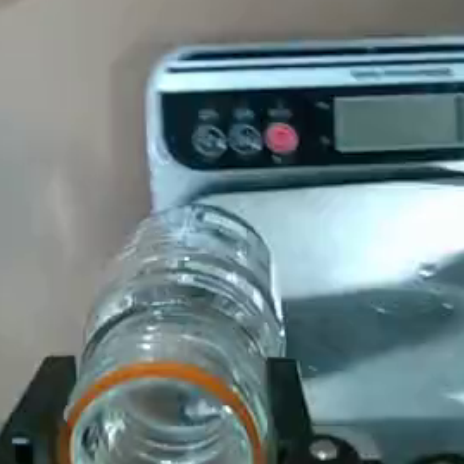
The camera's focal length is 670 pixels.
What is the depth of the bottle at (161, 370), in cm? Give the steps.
Physical size ≈ 3.9 cm
Edges: (78, 361), (267, 383)
Size in the image = sqrt((267 - 78)^2 + (383 - 361)^2) = 190 px
Distance from the camera = focal length * physical size / size in the image = 670 * 3.9 / 190 = 13.8 cm
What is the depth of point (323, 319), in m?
0.276
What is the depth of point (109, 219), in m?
0.291
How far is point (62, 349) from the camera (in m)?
0.294
